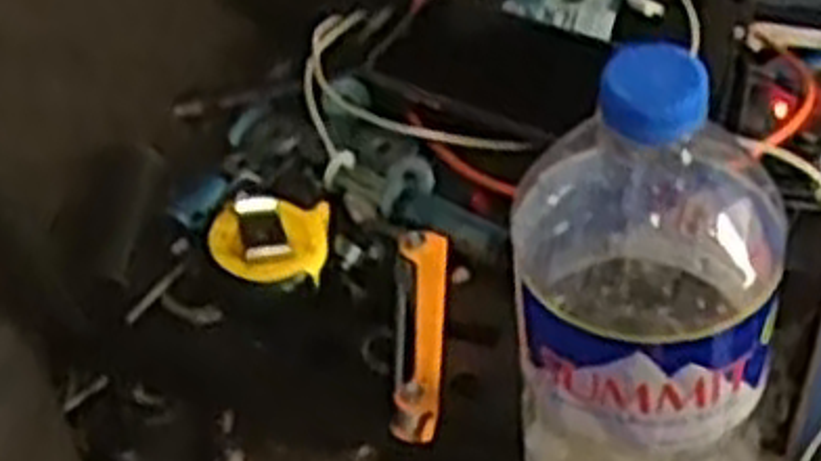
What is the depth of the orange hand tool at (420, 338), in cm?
66.4
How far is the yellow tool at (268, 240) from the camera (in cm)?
70.0
